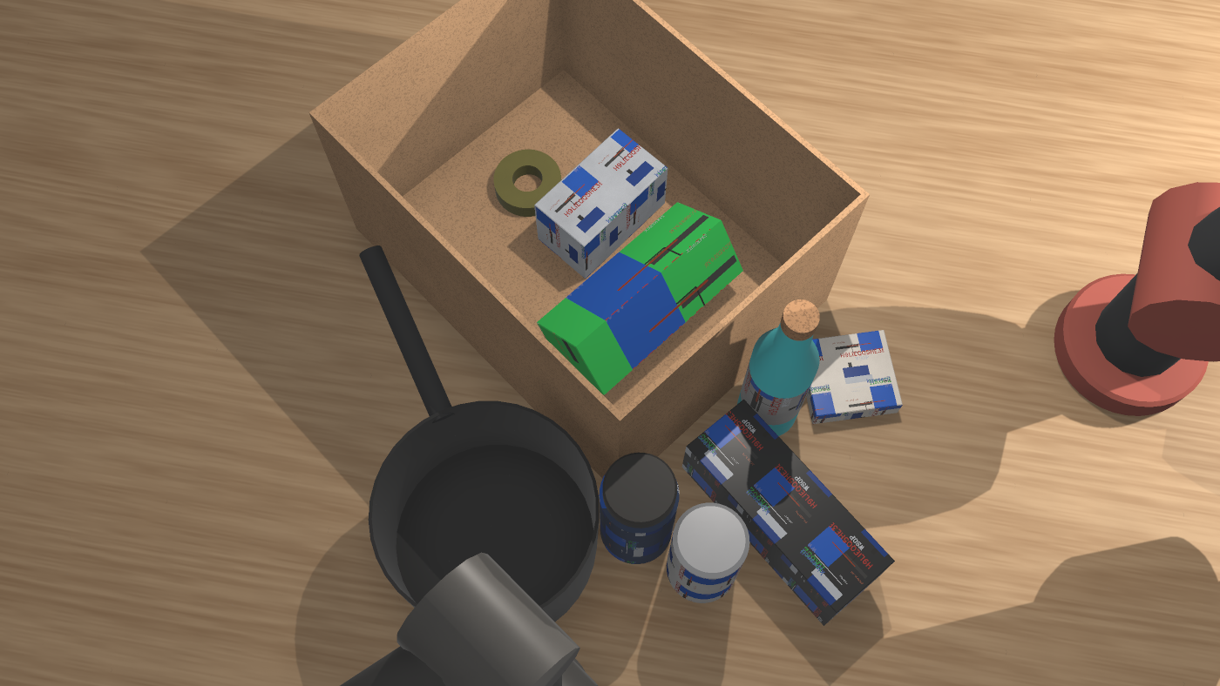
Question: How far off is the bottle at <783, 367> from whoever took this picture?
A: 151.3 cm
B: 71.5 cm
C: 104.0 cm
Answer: C

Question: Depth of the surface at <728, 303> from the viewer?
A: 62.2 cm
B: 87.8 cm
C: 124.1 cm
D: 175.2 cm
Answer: C

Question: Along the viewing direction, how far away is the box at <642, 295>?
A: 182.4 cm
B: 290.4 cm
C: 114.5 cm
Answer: C

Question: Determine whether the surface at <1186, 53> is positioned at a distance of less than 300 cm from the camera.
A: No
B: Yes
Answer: B

